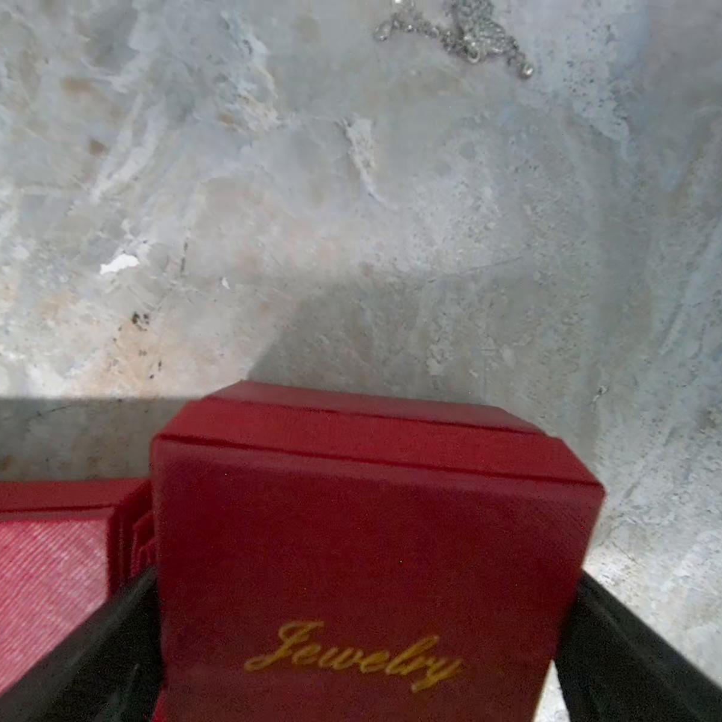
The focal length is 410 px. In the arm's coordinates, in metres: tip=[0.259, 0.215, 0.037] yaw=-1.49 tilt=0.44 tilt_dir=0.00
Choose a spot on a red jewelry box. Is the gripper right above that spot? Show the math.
Red jewelry box: pixel (374, 532)
Spot straight below the gripper: (353, 588)
Gap right in the picture ≈ 0.003 m
Gap up in the picture ≈ 0.019 m
Picture right, in the arm's axes = (cos(yaw), sin(yaw)) = (cos(-1.49), sin(-1.49)) = (0.081, -0.997)
Picture up, in the arm's axes = (-sin(yaw), cos(yaw)) = (0.997, 0.081)
Move = gap right * picture right + gap up * picture up = 0.003 * (0.081, -0.997) + 0.019 * (0.997, 0.081) = (0.019, -0.001) m
New position = tip + move = (0.259, 0.215) + (0.019, -0.001) = (0.278, 0.214) m
Distance to move = sqrt(0.019^2 + (-0.001)^2) = 0.019 m
Lined up (within 0.02 m)? 0.019 < 0.02, so yes
